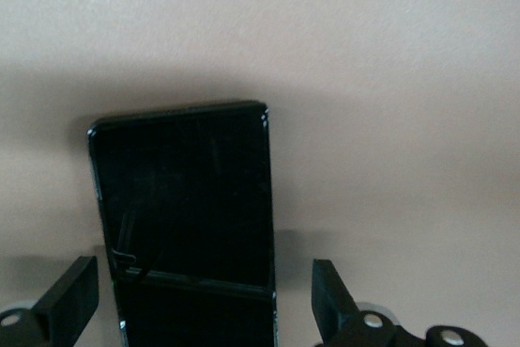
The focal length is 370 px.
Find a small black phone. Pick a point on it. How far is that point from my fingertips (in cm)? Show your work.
Where the fingertips would meet: pixel (206, 267), depth ~ 16.4 cm
Small black phone: pixel (181, 176), depth ~ 14.5 cm
Ahead = object depth - fingertip depth = 14.5 - 16.4 = -1.9 cm
Right of the fingertips ~ -0.9 cm
Down from the fingertips ~ -4.4 cm
Distance = sqrt(ahead**2 + right**2 + down**2) = sqrt((-1.9)**2 + (-0.9)**2 + (-4.4)**2) = 4.9 cm
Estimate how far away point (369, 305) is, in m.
0.198
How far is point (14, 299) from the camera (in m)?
0.149
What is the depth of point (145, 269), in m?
0.152
